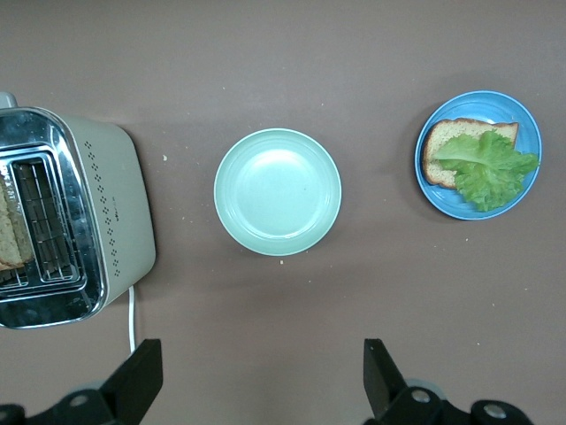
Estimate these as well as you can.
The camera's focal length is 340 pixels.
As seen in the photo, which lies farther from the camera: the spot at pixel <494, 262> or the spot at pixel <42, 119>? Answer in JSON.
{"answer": "spot at pixel <494, 262>"}
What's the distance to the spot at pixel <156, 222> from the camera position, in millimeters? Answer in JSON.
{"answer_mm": 563}
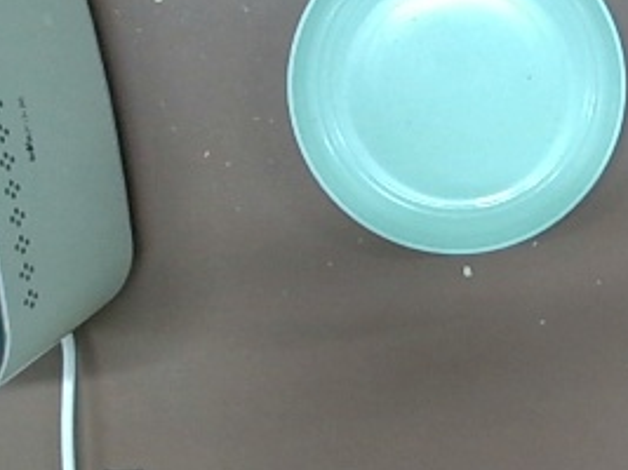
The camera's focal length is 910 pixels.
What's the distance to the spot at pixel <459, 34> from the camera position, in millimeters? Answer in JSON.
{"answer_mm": 531}
